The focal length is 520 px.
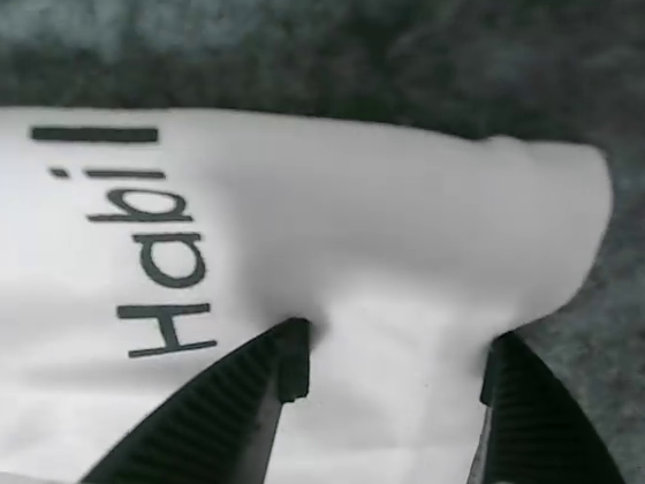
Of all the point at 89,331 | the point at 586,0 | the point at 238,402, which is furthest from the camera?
the point at 89,331

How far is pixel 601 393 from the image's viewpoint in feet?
0.444

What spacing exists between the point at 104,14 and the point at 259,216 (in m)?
0.044

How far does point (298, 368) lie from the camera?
0.391 ft

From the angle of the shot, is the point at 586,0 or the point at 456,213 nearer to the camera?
the point at 586,0

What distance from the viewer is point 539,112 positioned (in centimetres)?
8.8

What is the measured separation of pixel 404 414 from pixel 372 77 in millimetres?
91

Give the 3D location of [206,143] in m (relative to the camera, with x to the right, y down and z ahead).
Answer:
(-0.021, -0.018, 0.095)

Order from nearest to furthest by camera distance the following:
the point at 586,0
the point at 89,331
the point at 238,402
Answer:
the point at 586,0
the point at 238,402
the point at 89,331

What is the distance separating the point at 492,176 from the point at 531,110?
0.014 meters

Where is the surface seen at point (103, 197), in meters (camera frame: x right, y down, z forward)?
(-0.041, -0.008, 0.100)

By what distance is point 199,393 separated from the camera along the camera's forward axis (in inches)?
3.94

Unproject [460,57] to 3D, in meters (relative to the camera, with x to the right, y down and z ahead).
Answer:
(0.022, -0.030, 0.083)

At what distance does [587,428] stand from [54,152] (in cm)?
10.6

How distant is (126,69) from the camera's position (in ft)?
0.286

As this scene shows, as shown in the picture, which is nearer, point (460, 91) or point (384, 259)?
point (460, 91)

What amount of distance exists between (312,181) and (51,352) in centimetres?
8.1

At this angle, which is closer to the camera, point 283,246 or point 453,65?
point 453,65

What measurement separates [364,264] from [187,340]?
1.96 inches

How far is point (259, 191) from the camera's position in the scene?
102mm

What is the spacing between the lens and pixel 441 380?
0.417ft

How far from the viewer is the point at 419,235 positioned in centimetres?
10.7

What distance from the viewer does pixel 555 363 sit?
0.128m
